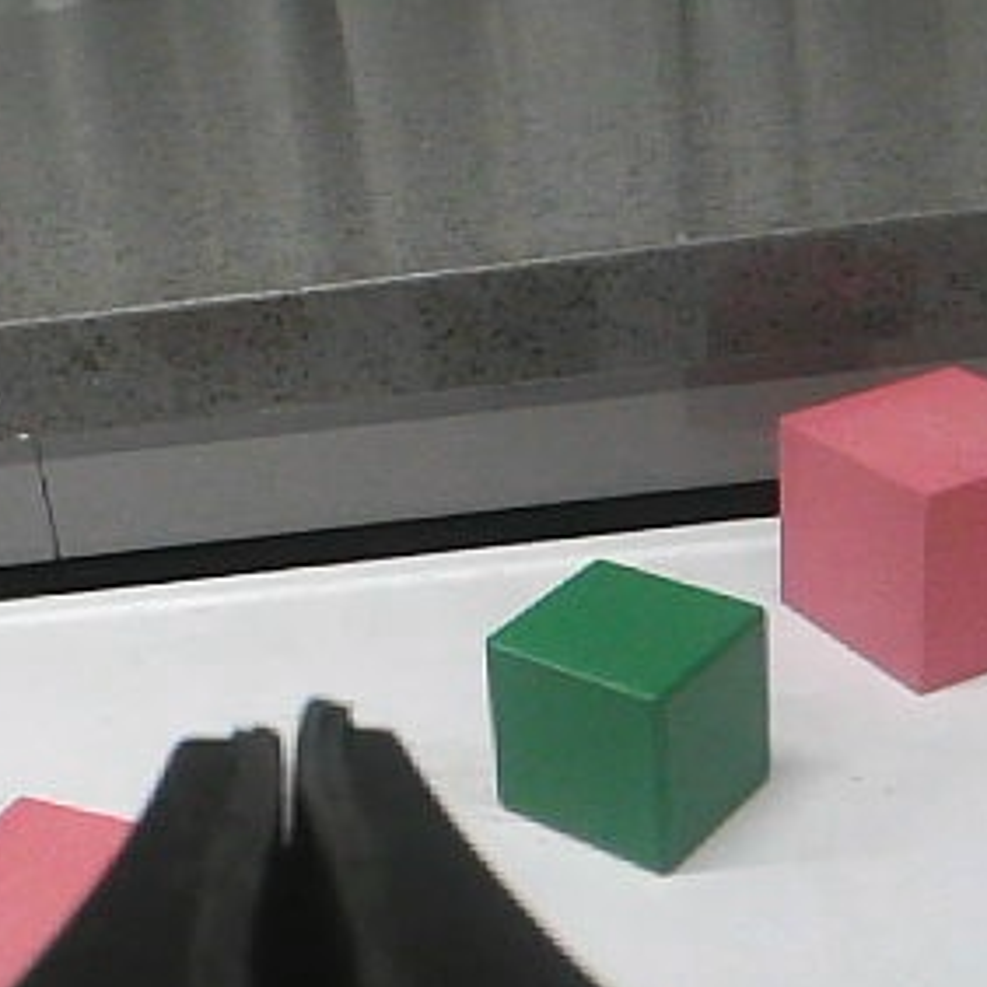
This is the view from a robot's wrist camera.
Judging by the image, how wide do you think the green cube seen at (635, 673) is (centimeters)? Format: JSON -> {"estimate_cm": 7.1}
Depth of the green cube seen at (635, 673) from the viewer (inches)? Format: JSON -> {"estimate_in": 15.3}
